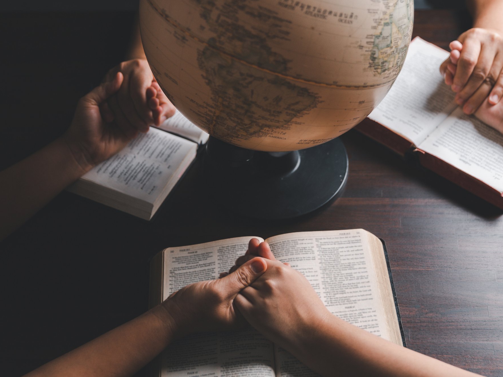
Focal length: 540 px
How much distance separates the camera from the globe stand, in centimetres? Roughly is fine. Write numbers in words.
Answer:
sixty-two centimetres
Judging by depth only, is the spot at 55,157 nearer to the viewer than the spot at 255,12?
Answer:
no
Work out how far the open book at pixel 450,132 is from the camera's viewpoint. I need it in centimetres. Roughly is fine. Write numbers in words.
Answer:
sixty-six centimetres
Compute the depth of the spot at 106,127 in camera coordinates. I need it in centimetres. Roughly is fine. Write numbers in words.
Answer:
sixty-four centimetres
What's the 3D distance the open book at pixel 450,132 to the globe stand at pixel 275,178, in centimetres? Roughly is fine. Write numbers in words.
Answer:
twenty-two centimetres
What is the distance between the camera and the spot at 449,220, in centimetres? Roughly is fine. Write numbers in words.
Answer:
sixty-one centimetres
